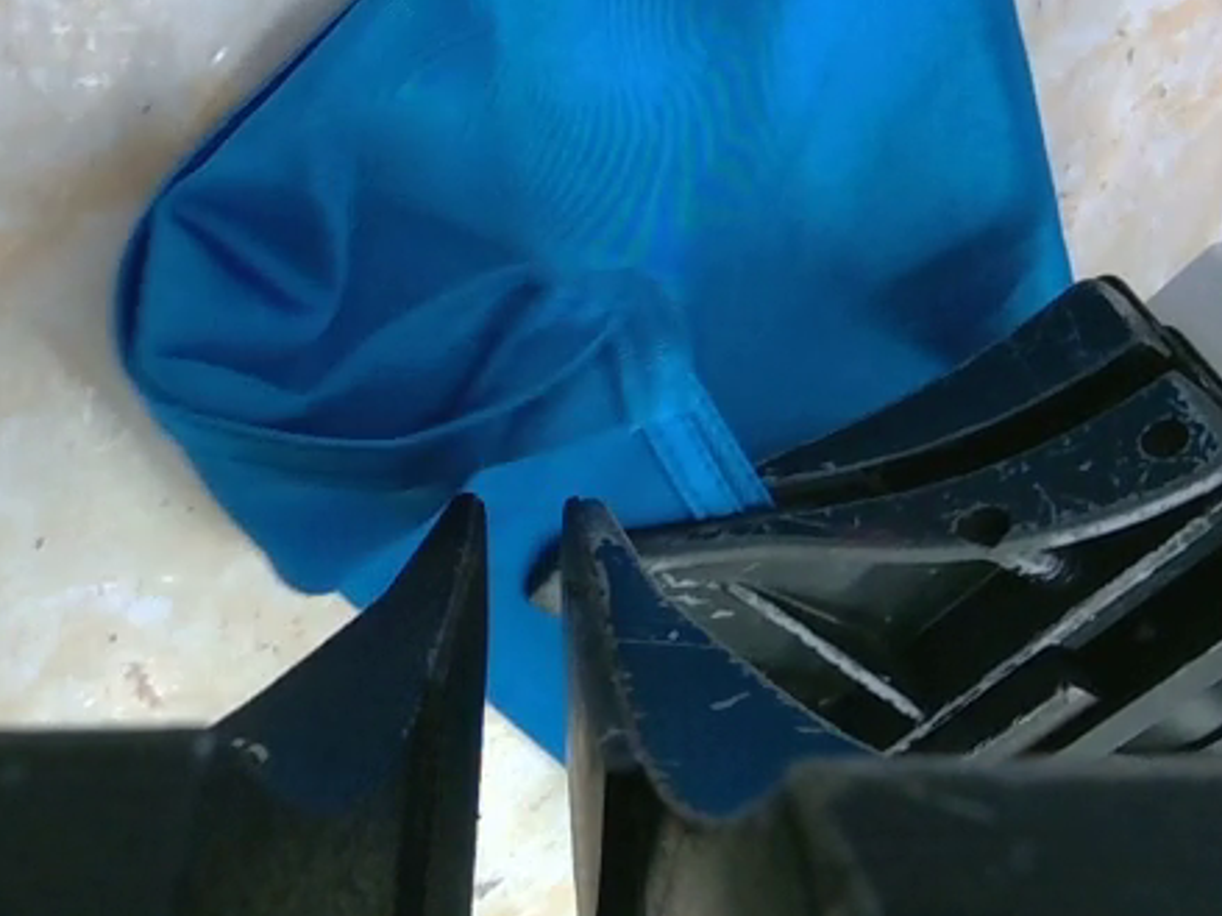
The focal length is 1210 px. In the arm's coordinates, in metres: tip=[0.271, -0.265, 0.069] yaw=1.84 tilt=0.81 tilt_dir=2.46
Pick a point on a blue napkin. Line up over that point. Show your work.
Blue napkin: pixel (616, 212)
Where the gripper would land: (320, 399)
Gap right in the image ≈ 0.066 m
Gap up in the image ≈ 0.015 m
Image right, in the arm's axes = (cos(yaw), sin(yaw)) = (cos(1.84), sin(1.84)) = (-0.266, 0.964)
Image up, in the arm's axes = (-sin(yaw), cos(yaw)) = (-0.964, -0.266)
Move = gap right × image right + gap up × image up = 0.066 × (-0.266, 0.964) + 0.015 × (-0.964, -0.266) = (-0.032, 0.060) m
New position = tip + move = (0.271, -0.265) + (-0.032, 0.060) = (0.239, -0.205) m
Distance to move = √((-0.032)² + 0.060²) = 0.068 m
Already lined up (within 0.02 m)? 0.068 ≥ 0.02, so no
